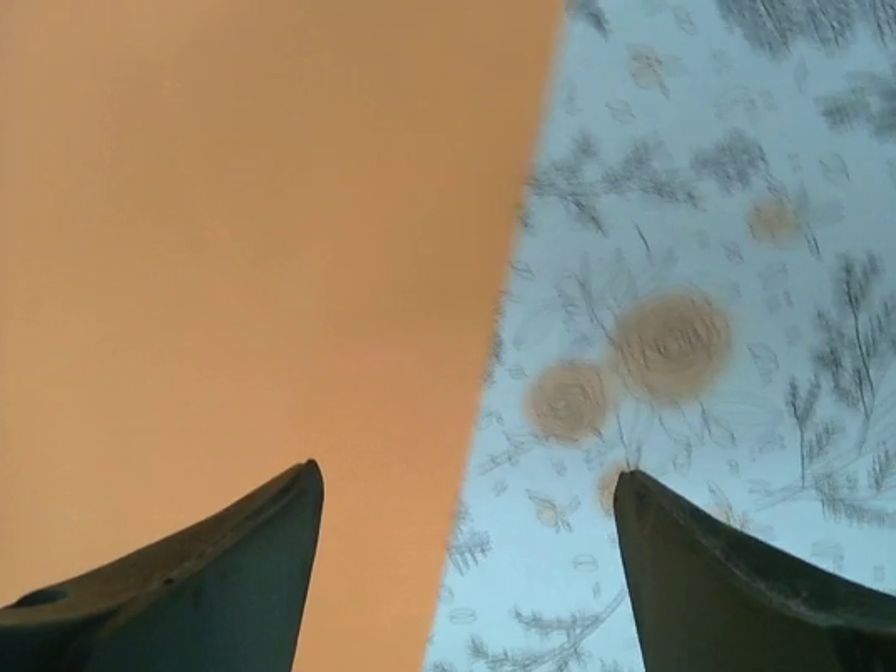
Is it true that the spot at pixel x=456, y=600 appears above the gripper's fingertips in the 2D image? Nope.
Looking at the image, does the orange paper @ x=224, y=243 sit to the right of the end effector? Nope.
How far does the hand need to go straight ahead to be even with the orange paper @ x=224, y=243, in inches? 5.7 in more.
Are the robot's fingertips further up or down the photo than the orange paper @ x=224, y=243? In the photo, the robot's fingertips appear further down.
